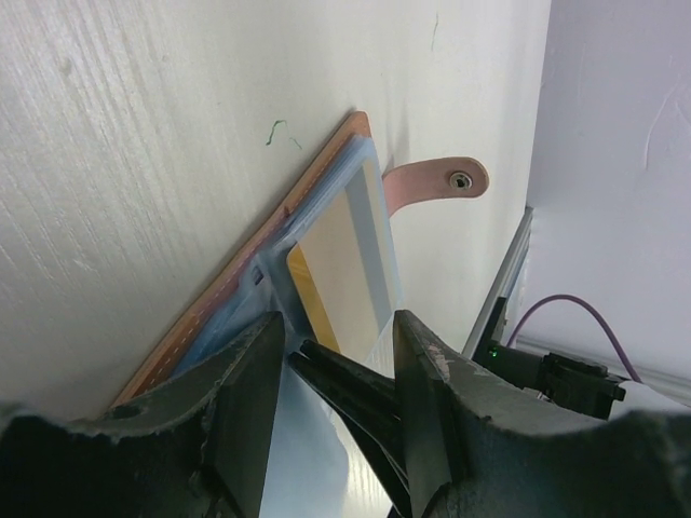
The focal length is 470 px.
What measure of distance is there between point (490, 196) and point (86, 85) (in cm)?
38.2

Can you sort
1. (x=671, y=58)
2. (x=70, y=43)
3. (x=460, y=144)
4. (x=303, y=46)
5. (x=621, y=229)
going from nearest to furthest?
(x=70, y=43) < (x=303, y=46) < (x=460, y=144) < (x=671, y=58) < (x=621, y=229)

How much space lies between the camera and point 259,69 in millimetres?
123

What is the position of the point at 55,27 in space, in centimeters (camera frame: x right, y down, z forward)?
(-4.9, -3.9, 7.8)

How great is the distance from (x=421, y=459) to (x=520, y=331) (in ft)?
2.76

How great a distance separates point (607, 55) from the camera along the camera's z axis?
565 millimetres

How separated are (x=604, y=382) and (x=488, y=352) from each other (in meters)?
0.11

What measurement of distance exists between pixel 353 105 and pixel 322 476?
0.16 metres

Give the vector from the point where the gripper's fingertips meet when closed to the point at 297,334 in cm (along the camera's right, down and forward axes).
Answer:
(-1.3, 0.7, 1.0)

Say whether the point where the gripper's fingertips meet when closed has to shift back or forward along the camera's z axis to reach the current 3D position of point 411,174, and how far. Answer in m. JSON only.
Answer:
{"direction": "forward", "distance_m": 0.056}

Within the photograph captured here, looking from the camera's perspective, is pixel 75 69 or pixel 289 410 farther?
pixel 289 410

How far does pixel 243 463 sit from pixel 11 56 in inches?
3.28

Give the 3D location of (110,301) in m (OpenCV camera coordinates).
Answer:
(-0.050, 0.009, 0.098)

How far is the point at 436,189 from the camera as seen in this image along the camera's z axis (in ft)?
0.67

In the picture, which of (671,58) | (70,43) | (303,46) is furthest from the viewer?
(671,58)

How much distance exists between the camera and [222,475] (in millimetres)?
76

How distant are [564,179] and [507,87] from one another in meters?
0.35

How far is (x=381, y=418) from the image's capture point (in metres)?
0.14

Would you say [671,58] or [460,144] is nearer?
[460,144]

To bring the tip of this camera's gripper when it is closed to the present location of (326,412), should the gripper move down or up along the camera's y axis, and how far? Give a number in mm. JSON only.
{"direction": "down", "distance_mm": 45}

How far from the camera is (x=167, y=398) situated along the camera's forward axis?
0.255 ft

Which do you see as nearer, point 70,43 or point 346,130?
point 70,43

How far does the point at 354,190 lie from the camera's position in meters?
0.17

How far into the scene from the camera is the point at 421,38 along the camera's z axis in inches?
8.44

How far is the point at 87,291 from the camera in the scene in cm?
9.2

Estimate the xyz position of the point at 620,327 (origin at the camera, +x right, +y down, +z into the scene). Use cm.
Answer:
(46.1, 11.5, 78.2)

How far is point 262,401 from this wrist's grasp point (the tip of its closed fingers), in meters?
0.04
